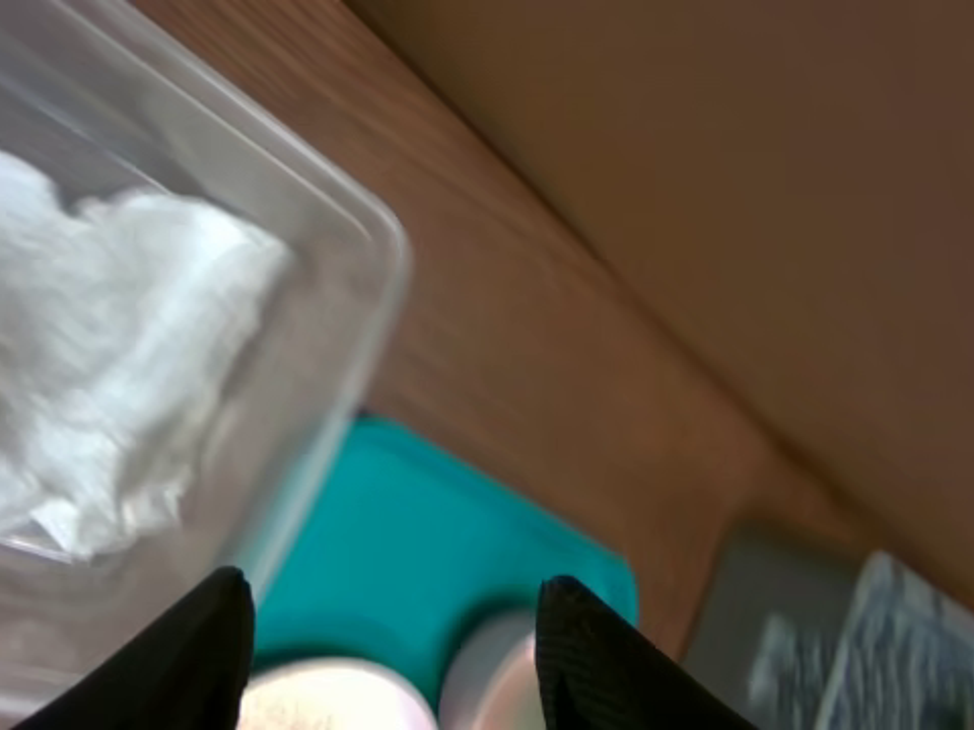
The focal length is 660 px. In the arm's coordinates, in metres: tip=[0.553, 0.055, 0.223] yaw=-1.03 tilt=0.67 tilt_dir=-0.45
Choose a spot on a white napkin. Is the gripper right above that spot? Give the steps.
White napkin: pixel (55, 327)
Spot straight below the gripper: (111, 401)
Error right in the image: about -0.020 m
Error up in the image: about 0.031 m
Image right, in the arm's axes = (cos(yaw), sin(yaw)) = (cos(-1.03), sin(-1.03)) = (0.515, -0.857)
Image up, in the arm's axes = (-sin(yaw), cos(yaw)) = (0.857, 0.515)
Move = error right * image right + error up * image up = -0.020 * (0.515, -0.857) + 0.031 * (0.857, 0.515) = (0.016, 0.033) m
Goal = tip + move = (0.553, 0.055) + (0.016, 0.033) = (0.569, 0.088) m
Length of the move = sqrt(0.016^2 + 0.033^2) = 0.037 m
Lined up (within 0.02 m)? 0.037 >= 0.02, so no
